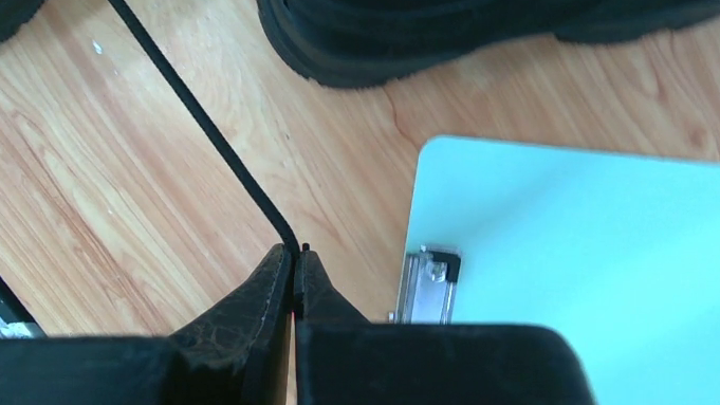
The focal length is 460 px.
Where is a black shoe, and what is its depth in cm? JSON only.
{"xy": [362, 21], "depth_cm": 16.4}
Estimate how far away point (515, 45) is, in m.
0.227
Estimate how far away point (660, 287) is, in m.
0.241
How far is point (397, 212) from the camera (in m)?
0.248
